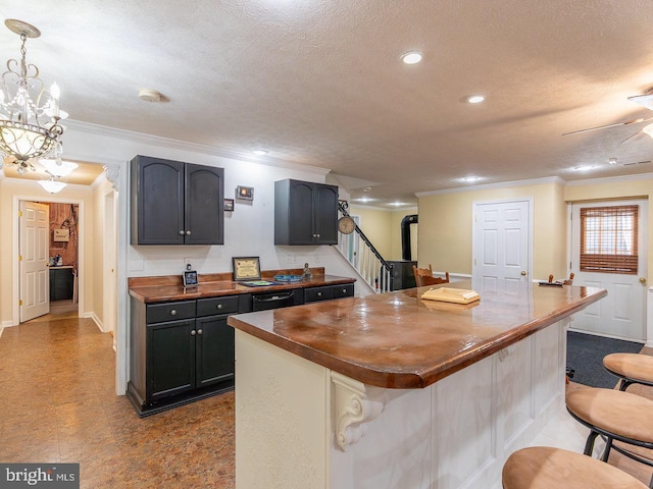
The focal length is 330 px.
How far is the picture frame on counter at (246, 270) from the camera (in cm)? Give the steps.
Edge pixels: (232, 268), (260, 268)
Real size ~ 33.7 cm
Apparent size = 260 - 232 = 28 px
Distance from the camera = focal length * real size / apparent size = 330 * 33.7 / 28 = 397.2 cm
